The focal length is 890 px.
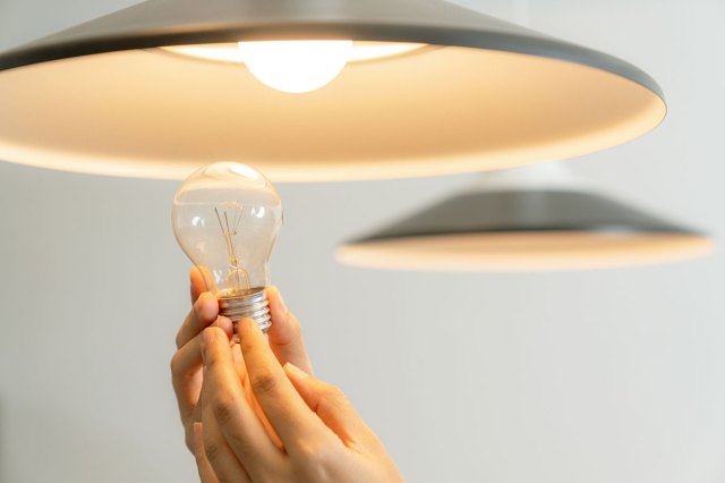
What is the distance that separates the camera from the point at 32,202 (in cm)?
254

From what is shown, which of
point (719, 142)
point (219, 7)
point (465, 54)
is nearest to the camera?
point (219, 7)

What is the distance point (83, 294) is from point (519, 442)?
130 centimetres

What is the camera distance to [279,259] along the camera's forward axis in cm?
248

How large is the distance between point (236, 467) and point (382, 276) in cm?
182

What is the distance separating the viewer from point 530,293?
97.3 inches

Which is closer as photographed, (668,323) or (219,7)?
(219,7)

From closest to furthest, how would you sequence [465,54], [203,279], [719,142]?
[465,54], [203,279], [719,142]

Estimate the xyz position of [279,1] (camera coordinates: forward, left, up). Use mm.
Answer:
(356, 33, 96)

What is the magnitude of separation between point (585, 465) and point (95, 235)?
1.52 meters

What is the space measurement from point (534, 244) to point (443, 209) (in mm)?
438

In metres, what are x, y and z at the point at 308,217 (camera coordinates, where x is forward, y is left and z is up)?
(2.50, 0.15, 0.07)

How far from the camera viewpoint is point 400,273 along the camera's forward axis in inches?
97.7

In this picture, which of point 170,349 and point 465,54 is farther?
point 170,349

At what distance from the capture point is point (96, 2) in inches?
98.4

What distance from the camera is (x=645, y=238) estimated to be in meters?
1.12

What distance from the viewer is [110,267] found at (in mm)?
2514

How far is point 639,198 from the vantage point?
8.07 feet

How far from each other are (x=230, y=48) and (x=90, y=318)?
2.05 metres

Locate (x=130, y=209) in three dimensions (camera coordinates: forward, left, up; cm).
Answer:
(251, 65, 9)

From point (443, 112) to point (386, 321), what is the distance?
189 cm

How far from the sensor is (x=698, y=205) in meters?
2.47

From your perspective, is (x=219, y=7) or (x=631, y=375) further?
(x=631, y=375)
